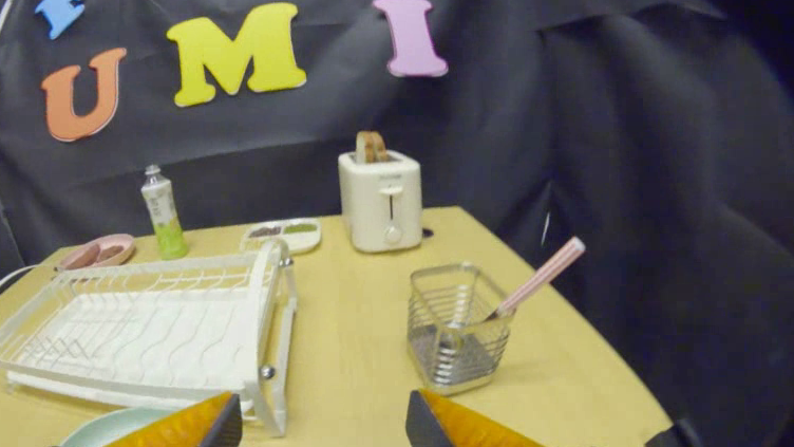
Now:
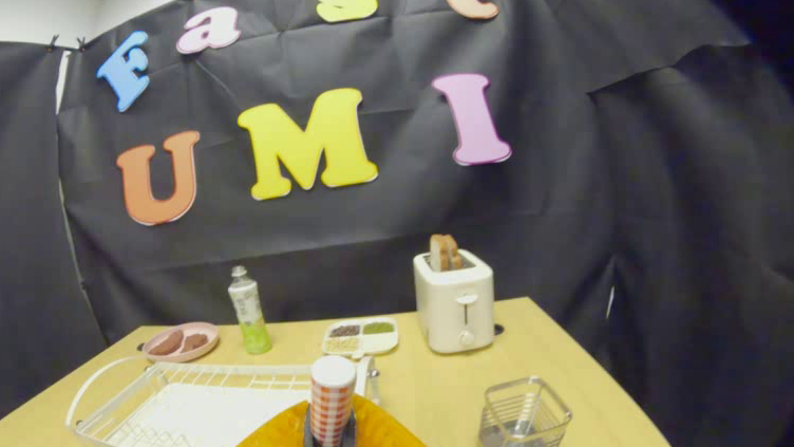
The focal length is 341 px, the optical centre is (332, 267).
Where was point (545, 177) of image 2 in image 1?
[484, 98]
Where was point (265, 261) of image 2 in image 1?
[184, 167]
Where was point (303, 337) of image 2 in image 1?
[221, 241]
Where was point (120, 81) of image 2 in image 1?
[56, 13]
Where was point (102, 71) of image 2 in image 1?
[41, 6]
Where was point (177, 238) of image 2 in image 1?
[97, 151]
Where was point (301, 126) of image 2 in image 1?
[231, 36]
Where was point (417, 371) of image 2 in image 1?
[340, 272]
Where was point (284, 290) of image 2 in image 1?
[203, 197]
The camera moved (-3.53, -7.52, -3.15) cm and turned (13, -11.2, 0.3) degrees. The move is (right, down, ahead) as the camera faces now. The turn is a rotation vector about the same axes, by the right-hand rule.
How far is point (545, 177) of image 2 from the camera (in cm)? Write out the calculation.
Same point in image 1: (484, 98)
Lens distortion: too large to triangulate
Estimated depth ≈ 76.3 cm
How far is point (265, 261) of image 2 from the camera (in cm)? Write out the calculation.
Same point in image 1: (184, 167)
Lens distortion: too large to triangulate
Estimated depth ≈ 91.9 cm
